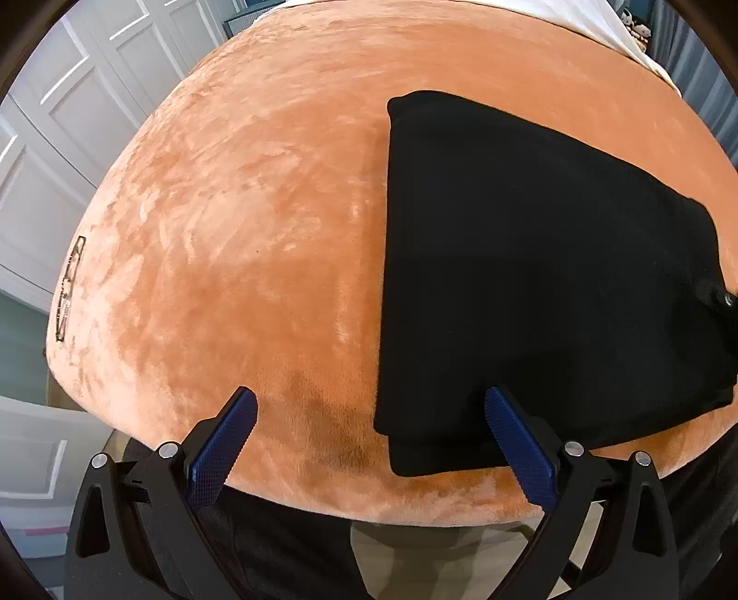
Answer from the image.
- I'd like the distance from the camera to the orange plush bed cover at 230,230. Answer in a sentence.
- The camera sees the orange plush bed cover at 230,230 at a depth of 0.185 m.
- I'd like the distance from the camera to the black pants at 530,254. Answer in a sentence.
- The camera sees the black pants at 530,254 at a depth of 0.155 m.
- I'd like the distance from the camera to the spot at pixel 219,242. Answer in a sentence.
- The camera sees the spot at pixel 219,242 at a depth of 0.182 m.
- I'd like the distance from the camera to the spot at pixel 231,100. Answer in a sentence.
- The camera sees the spot at pixel 231,100 at a depth of 0.268 m.
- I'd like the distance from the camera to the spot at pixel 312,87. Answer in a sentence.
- The camera sees the spot at pixel 312,87 at a depth of 0.253 m.
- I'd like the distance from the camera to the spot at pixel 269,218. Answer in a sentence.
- The camera sees the spot at pixel 269,218 at a depth of 0.185 m.
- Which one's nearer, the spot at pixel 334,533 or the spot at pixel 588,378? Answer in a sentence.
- Out of the spot at pixel 334,533 and the spot at pixel 588,378, closest to the camera is the spot at pixel 588,378.
